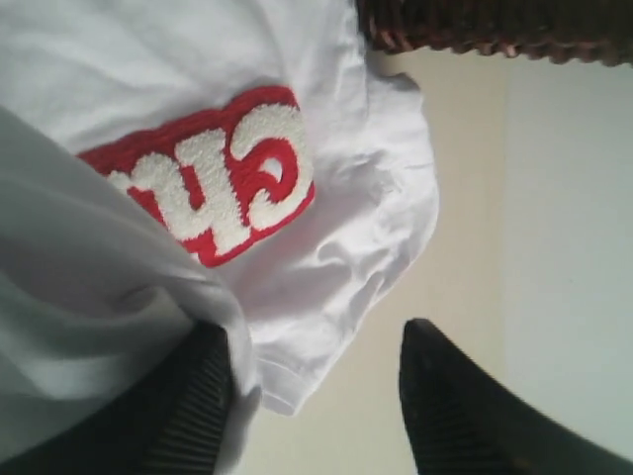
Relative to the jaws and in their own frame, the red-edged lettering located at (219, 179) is 49mm left, 5mm up and 142mm forward.
